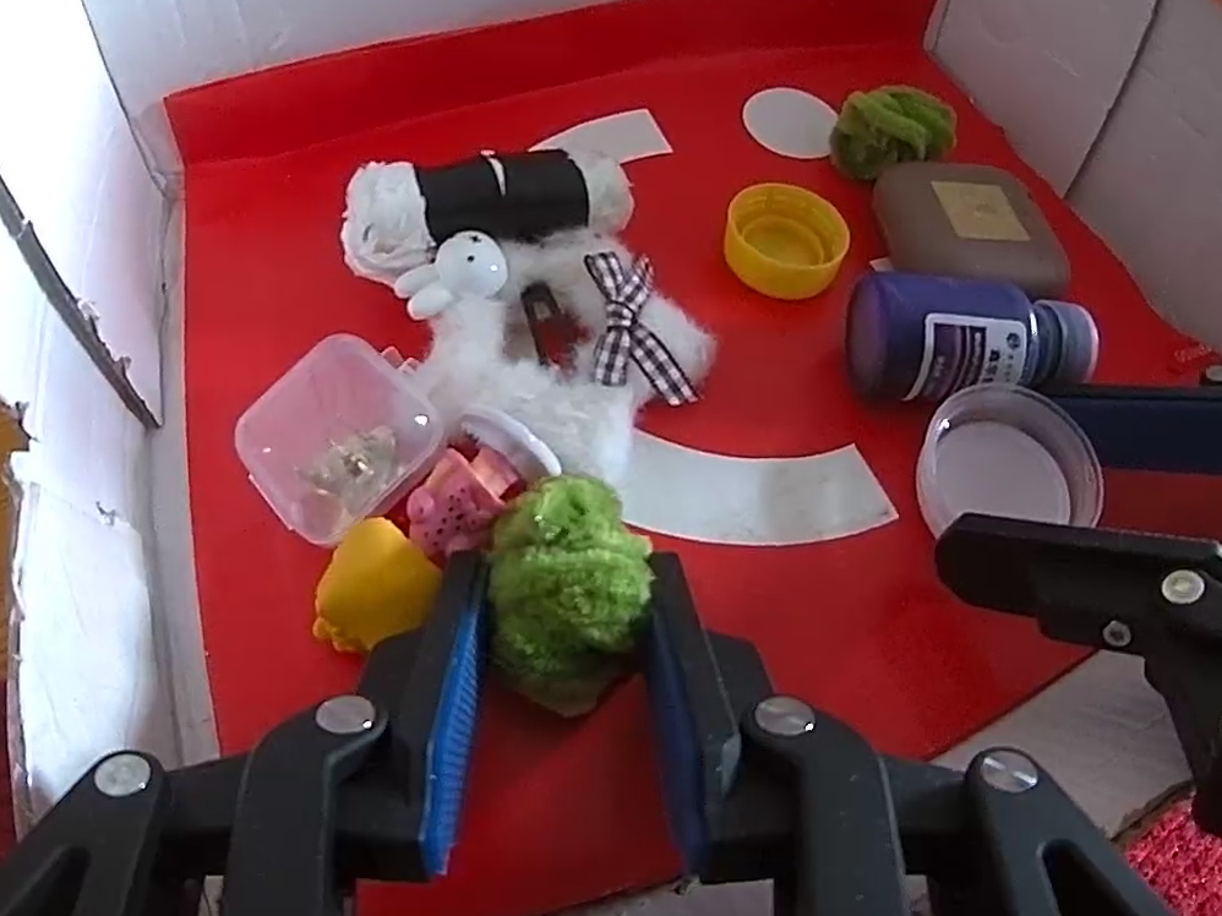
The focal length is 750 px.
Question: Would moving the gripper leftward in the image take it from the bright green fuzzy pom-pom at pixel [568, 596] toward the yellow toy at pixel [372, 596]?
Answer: yes

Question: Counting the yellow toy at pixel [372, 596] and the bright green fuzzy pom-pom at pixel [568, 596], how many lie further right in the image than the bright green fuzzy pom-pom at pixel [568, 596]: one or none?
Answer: none

